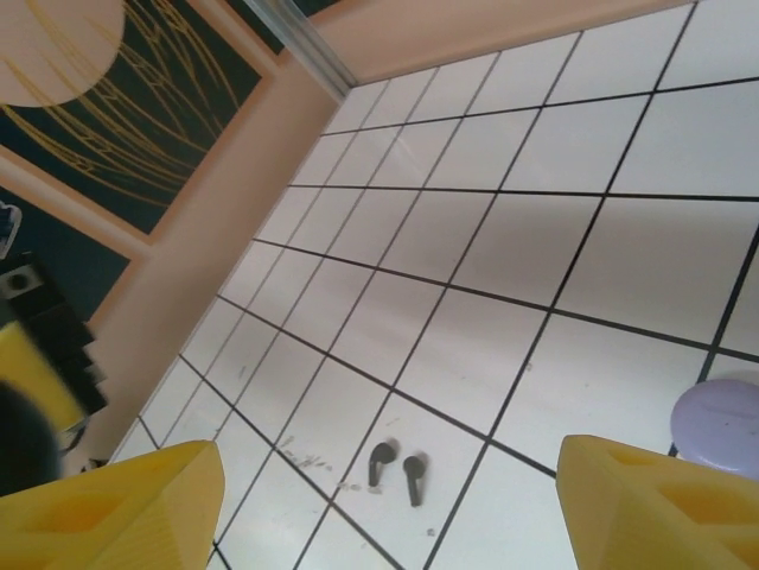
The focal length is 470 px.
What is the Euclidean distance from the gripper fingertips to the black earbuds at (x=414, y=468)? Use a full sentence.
The gap between the jaw tips and the black earbuds at (x=414, y=468) is about 25.3 centimetres.

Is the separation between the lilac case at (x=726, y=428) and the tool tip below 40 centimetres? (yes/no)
Yes.

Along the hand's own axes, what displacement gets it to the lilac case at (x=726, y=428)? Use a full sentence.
It's 16.0 centimetres to the right, 8.2 centimetres down and 9.8 centimetres forward in the gripper's frame.

